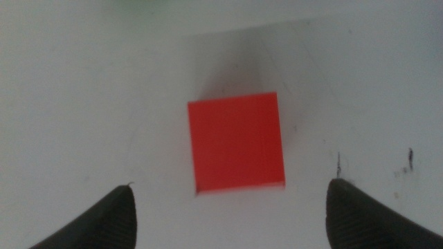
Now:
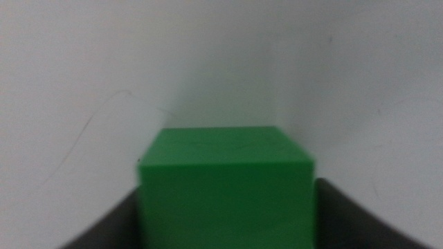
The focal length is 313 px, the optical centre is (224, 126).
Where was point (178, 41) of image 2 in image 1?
out of view
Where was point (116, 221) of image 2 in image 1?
on the gripper
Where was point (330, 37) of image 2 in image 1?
out of view
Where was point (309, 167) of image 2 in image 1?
moved
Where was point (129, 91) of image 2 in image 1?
out of view
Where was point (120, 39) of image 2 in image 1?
out of view
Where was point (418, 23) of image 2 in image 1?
out of view
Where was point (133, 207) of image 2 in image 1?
on the gripper
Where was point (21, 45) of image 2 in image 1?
out of view
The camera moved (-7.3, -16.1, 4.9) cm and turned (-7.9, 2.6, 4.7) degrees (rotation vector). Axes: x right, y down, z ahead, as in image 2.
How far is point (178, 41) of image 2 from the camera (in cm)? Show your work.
In image 1: out of view, so can't triangulate
Depth by eye ≈ 13.9 cm
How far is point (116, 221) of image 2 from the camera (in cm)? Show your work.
In image 1: it moves with the camera, so can't triangulate
Depth by eye ≈ 8.7 cm
